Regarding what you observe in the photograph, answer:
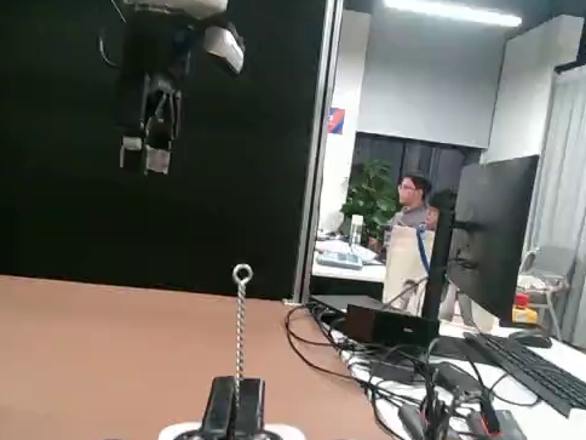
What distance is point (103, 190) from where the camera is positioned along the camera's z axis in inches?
50.11

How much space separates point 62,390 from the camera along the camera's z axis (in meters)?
0.657

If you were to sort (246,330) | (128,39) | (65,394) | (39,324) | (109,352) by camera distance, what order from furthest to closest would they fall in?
(246,330) > (39,324) > (109,352) > (65,394) > (128,39)

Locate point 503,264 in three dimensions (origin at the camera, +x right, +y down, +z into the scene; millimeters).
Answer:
(420, 91, 958)

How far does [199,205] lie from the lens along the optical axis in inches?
51.54

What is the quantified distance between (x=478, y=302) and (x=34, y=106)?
121.6 cm

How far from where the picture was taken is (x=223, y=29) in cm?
48.4

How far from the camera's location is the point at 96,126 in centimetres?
125.3

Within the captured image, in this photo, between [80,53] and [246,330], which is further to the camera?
[80,53]

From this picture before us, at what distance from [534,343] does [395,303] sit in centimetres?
39.0

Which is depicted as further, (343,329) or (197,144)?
(197,144)

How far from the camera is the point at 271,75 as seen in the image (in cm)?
128.9

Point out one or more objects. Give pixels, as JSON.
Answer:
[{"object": "test tube brush", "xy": [240, 331]}, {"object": "person", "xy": [409, 204]}]

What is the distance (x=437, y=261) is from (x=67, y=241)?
0.992 meters

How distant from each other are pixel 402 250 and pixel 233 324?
2.218 ft

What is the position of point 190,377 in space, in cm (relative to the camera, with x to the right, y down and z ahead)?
(-17.2, 26.4, 76.8)

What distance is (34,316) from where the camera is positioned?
0.952m

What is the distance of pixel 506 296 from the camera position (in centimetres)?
92.7
